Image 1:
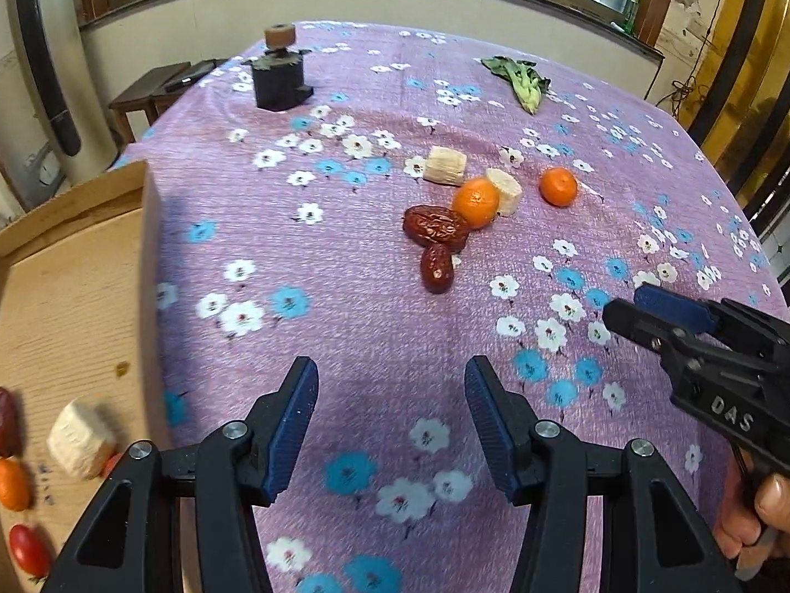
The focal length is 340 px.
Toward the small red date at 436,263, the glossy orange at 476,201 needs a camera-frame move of 31 millimeters to the left, 43 millimeters down and 21 millimeters back.
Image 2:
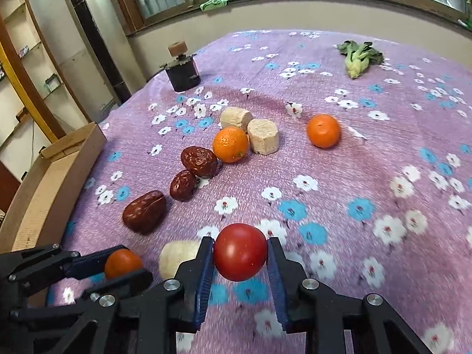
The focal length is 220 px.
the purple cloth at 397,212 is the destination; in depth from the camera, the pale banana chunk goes closer
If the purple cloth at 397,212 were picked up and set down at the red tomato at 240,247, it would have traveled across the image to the left.
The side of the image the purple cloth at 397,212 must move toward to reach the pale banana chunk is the left.
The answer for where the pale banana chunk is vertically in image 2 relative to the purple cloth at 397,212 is up.
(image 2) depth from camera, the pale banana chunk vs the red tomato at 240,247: farther
